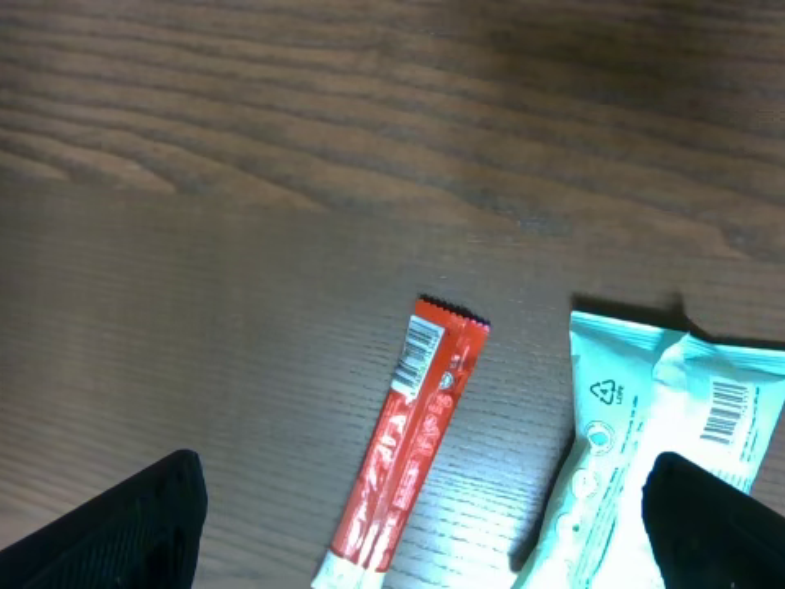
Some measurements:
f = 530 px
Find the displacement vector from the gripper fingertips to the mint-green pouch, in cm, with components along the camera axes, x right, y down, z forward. (9.8, 0.3, 9.9)
